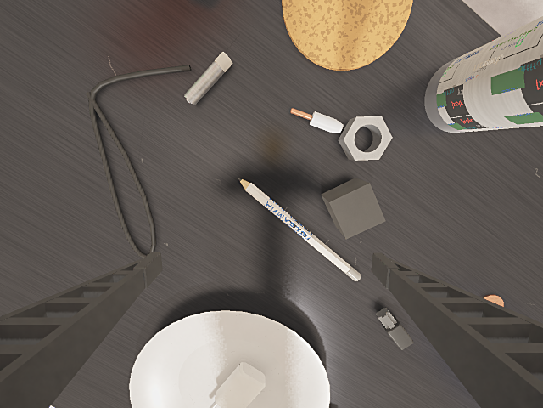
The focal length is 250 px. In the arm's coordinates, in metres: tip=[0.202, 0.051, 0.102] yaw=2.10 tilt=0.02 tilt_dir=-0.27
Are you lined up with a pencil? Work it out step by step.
Pencil: at (300, 229)
Going straight down, the gripper lands at: (269, 212)
Gap right in the image ~ 0.027 m
Gap up in the image ~ -0.013 m
Image right, in the arm's axes = (cos(yaw), sin(yaw)) = (cos(2.10), sin(2.10)) = (-0.505, 0.863)
Image up, in the arm's axes = (-sin(yaw), cos(yaw)) = (-0.863, -0.505)
Move = gap right * image right + gap up * image up = 0.027 * (-0.505, 0.863) + (-0.013) * (-0.863, -0.505) = (-0.002, 0.030) m
Target = tip + move = (0.202, 0.051) + (-0.002, 0.030) = (0.200, 0.081) m
Distance to move = sqrt((-0.002)**2 + 0.030**2) = 0.030 m
Lined up (within 0.02 m)? 0.030 >= 0.02, so no
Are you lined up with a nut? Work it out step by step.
Nut: at (377, 139)
Going straight down, the gripper lands at: (269, 212)
Gap right in the image ~ 0.085 m
Gap up in the image ~ 0.062 m
Image right, in the arm's axes = (cos(yaw), sin(yaw)) = (cos(2.10), sin(2.10)) = (-0.505, 0.863)
Image up, in the arm's axes = (-sin(yaw), cos(yaw)) = (-0.863, -0.505)
Move = gap right * image right + gap up * image up = 0.085 * (-0.505, 0.863) + 0.062 * (-0.863, -0.505) = (-0.096, 0.042) m
Target = tip + move = (0.202, 0.051) + (-0.096, 0.042) = (0.106, 0.093) m
Distance to move = sqrt((-0.096)**2 + 0.042**2) = 0.105 m
Lined up (within 0.02 m)? 0.105 >= 0.02, so no
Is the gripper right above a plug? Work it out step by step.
Plug: at (320, 121)
Going straight down, the gripper lands at: (269, 212)
Gap right in the image ~ 0.039 m
Gap up in the image ~ 0.076 m
Image right, in the arm's axes = (cos(yaw), sin(yaw)) = (cos(2.10), sin(2.10)) = (-0.505, 0.863)
Image up, in the arm's axes = (-sin(yaw), cos(yaw)) = (-0.863, -0.505)
Move = gap right * image right + gap up * image up = 0.039 * (-0.505, 0.863) + 0.076 * (-0.863, -0.505) = (-0.085, -0.005) m
Target = tip + move = (0.202, 0.051) + (-0.085, -0.005) = (0.117, 0.046) m
Distance to move = sqrt((-0.085)**2 + (-0.005)**2) = 0.085 m
Lined up (within 0.02 m)? 0.085 >= 0.02, so no
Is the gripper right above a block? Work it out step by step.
Block: at (353, 207)
Going straight down, the gripper lands at: (269, 212)
Gap right in the image ~ 0.063 m
Gap up in the image ~ 0.012 m
Image right, in the arm's axes = (cos(yaw), sin(yaw)) = (cos(2.10), sin(2.10)) = (-0.505, 0.863)
Image up, in the arm's axes = (-sin(yaw), cos(yaw)) = (-0.863, -0.505)
Move = gap right * image right + gap up * image up = 0.063 * (-0.505, 0.863) + 0.012 * (-0.863, -0.505) = (-0.042, 0.048) m
Target = tip + move = (0.202, 0.051) + (-0.042, 0.048) = (0.160, 0.099) m
Distance to move = sqrt((-0.042)**2 + 0.048**2) = 0.064 m
Lined up (within 0.02 m)? 0.064 >= 0.02, so no
